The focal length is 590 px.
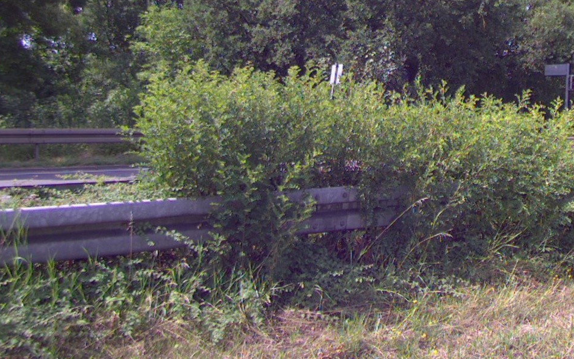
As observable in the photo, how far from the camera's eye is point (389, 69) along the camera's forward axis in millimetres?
19454

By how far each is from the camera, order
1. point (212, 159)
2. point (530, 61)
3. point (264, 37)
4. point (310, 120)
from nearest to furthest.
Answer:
1. point (212, 159)
2. point (310, 120)
3. point (264, 37)
4. point (530, 61)

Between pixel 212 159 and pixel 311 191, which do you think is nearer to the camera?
pixel 212 159

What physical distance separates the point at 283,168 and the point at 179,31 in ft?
84.0

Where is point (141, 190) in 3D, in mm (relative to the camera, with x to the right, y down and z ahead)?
(-932, 61, 3950)

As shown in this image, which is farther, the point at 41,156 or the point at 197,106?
the point at 41,156

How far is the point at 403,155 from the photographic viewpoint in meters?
4.24

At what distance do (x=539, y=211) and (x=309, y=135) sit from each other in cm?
229

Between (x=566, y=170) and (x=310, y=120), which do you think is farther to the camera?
(x=566, y=170)

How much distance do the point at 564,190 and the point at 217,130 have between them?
117 inches

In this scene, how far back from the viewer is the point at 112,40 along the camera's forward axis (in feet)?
130

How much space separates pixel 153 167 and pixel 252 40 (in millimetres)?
26103

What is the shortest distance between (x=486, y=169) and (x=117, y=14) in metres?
38.7

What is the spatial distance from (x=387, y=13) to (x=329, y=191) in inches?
722

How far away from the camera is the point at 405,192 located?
4302 mm

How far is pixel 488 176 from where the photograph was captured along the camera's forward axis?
172 inches

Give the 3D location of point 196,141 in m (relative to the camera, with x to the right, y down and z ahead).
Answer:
(-0.55, -0.23, 3.67)

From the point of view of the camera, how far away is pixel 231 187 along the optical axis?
3645 mm

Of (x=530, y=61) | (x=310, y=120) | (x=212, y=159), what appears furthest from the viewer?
(x=530, y=61)

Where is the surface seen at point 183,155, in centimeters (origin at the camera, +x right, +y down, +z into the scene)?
(-62, -15, 367)

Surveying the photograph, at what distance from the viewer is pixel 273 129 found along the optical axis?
155 inches

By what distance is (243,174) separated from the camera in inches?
142

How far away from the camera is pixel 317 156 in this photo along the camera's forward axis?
13.6 ft
